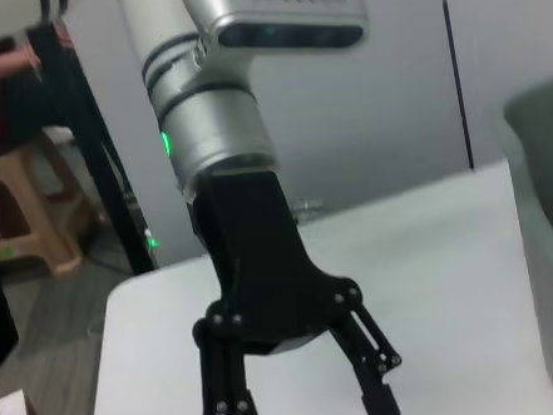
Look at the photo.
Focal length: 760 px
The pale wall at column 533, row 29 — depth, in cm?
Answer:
About 82.0 centimetres
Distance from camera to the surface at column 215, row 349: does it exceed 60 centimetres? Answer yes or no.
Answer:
No
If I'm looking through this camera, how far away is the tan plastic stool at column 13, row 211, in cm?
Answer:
About 251.4 centimetres
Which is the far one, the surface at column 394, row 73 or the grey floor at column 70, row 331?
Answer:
The grey floor at column 70, row 331
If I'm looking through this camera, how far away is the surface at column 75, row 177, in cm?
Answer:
About 268.5 centimetres
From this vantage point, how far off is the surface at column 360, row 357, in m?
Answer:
About 0.401 metres
